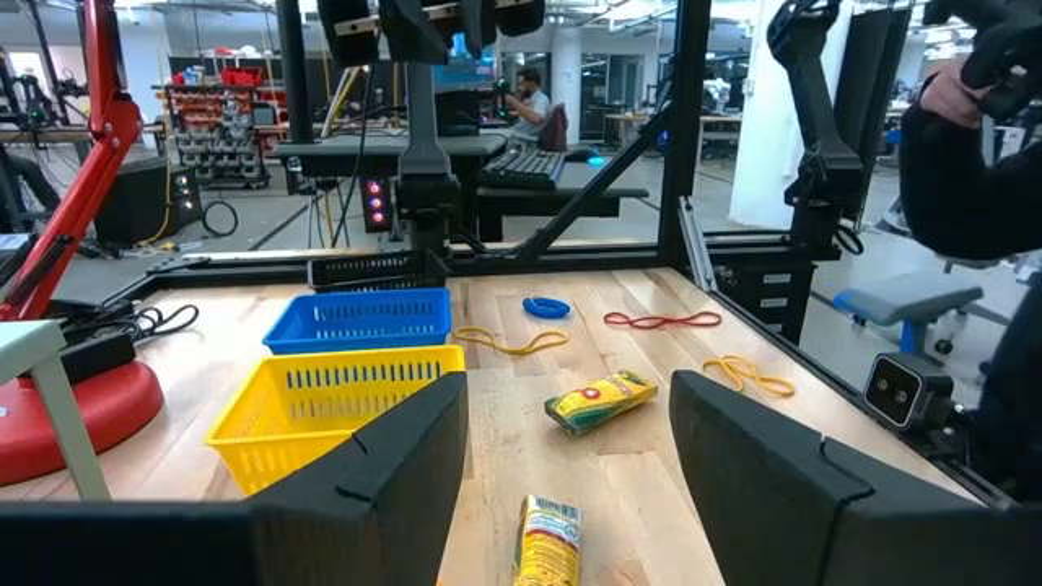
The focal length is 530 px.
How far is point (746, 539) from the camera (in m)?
0.08
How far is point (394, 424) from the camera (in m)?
0.08
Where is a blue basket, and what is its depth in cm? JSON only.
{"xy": [331, 323], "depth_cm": 53.2}
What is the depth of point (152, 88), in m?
4.21
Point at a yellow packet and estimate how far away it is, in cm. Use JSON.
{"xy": [551, 520], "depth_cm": 28.7}
